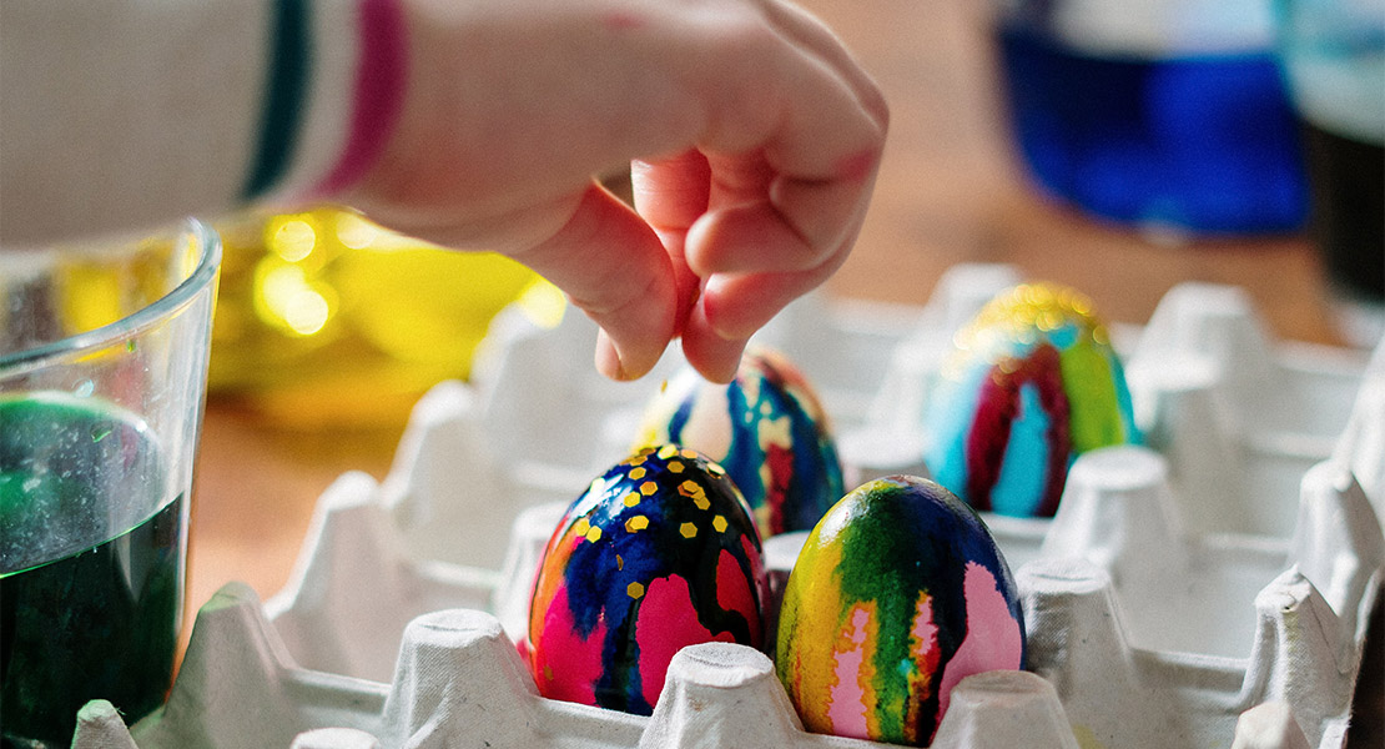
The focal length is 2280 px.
<question>What's the depth of the green and pink striped egg at (895,612) in this frame? Give it in inches. Round it.</question>
<answer>16 in</answer>
<question>which one closer to camera, the dyed easter egg at (644,581) or the spot at pixel (779,453)?</question>
<answer>The dyed easter egg at (644,581)</answer>
<question>For this image, determine the depth of the spot at pixel (534,14). Give it in inches. Round it.</question>
<answer>13 in</answer>
<question>Which of the spot at pixel (438,182) and the spot at pixel (26,594) is at the front, depth-wise?</question>
<answer>The spot at pixel (438,182)</answer>
<question>Length of the straight line joining the green and pink striped egg at (895,612) and the dyed easter egg at (644,581)? Give it in inches. Round it.</question>
<answer>2 in</answer>
